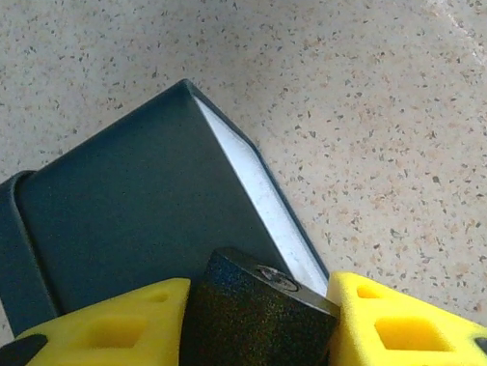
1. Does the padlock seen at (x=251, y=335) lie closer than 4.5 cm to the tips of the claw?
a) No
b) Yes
b) Yes
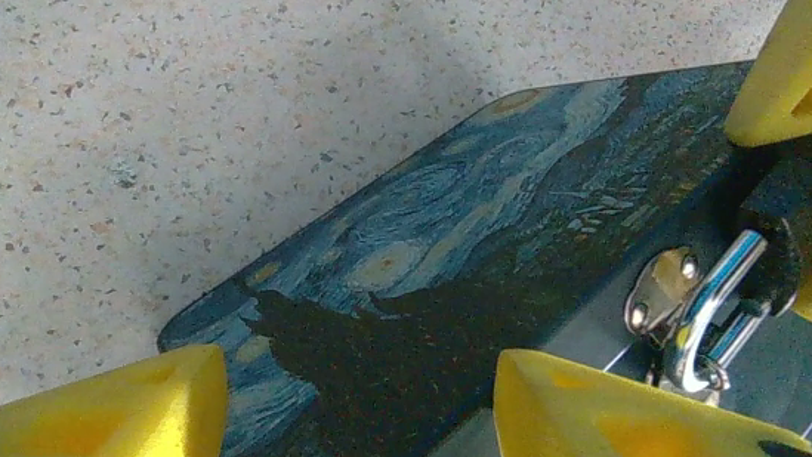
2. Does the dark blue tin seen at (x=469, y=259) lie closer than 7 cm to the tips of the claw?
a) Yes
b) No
a) Yes
